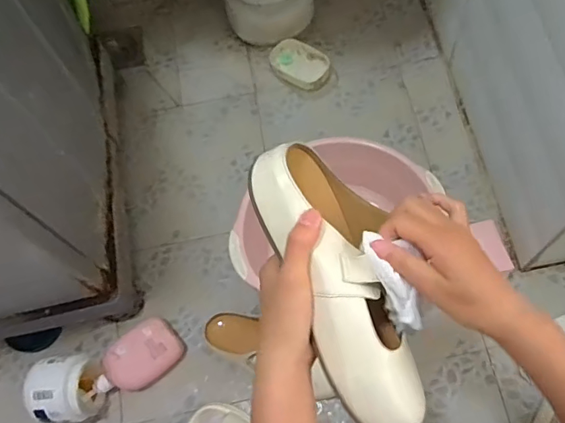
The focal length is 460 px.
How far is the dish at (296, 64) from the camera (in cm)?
96.0
